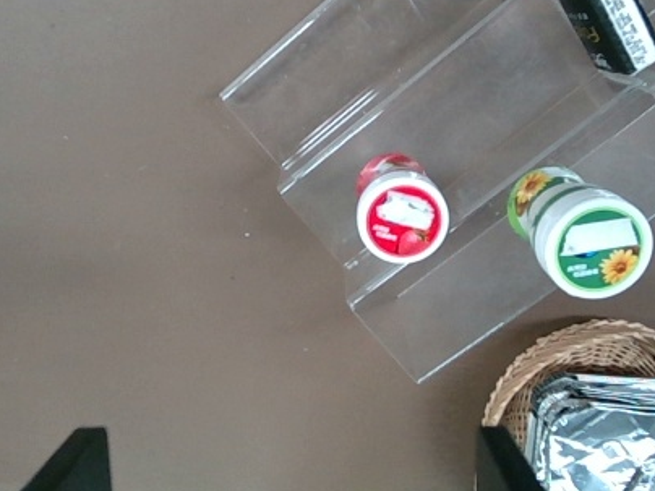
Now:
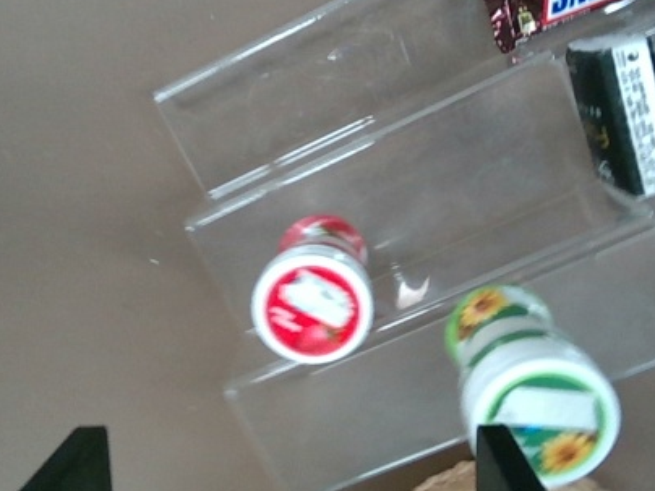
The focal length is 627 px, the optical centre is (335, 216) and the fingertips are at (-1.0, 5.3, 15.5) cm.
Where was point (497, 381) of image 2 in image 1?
[556, 227]
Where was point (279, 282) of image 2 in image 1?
[374, 205]
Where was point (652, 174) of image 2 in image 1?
[638, 53]
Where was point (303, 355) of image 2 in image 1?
[405, 257]
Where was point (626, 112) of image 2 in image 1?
[607, 10]
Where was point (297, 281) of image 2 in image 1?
[387, 200]
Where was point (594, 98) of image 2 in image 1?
[579, 5]
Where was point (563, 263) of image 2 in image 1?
[584, 140]
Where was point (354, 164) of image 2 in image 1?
[399, 108]
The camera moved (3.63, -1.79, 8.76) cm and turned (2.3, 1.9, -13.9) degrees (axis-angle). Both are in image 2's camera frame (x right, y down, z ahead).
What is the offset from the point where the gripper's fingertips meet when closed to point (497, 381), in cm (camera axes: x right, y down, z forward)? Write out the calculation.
Match in image 1: (556, 227)
Lens distortion: small
Without the rotation = (556, 227) rotated by (-2.3, -1.9, 13.9) degrees = (522, 302)
Disparity in y = 302 - 381 = -79 px
Pixels from centre = 302 - 216 = 86 px
Depth = (focal length · move down - pixels from centre · move ahead) / disparity = (627 · (-1.79) - 86 · 8.76) / (-79) = (-1122.33 - 753.36) / (-79) = -1875.69 / (-79) = 23.7 cm
Right of the camera = (x - centre x) · depth / focal length = (497 - 335) · 23.7 / 627 = 6.1 cm
Down from the camera = (y - centre y) · depth / focal length = (381 - 216) · 23.7 / 627 = 6.2 cm
Offset = (right, down, depth) - fingertips = (6.1, 6.2, 23.7) - (-1.0, 5.3, 15.5) = (7.1, 0.9, 8.2) cm
Between the fingers? no
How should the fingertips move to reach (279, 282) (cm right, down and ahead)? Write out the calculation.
Match in image 1: (374, 205)
Lens distortion: small
Without the rotation = (374, 205) rotated by (-2.3, -1.9, 13.9) degrees = (352, 237)
Disparity in x = 352 - 279 = 73 px
Pixels from centre = 352 - 335 = 17 px
Depth = (focal length · move right - pixels from centre · move ahead) / disparity = (627 · 3.63 - 17 · 8.76) / 73 = (2276.01 - 148.92) / 73 = 2127.09 / 73 = 29.1 cm
Right of the camera = (x - centre x) · depth / focal length = (279 - 335) · 29.1 / 627 = -2.6 cm
Down from the camera = (y - centre y) · depth / focal length = (282 - 216) · 29.1 / 627 = 3.1 cm
Offset = (right, down, depth) - fingertips = (-2.6, 3.1, 29.1) - (-1.0, 5.3, 15.5) = (-1.6, -2.2, 13.6) cm
Between the fingers? no
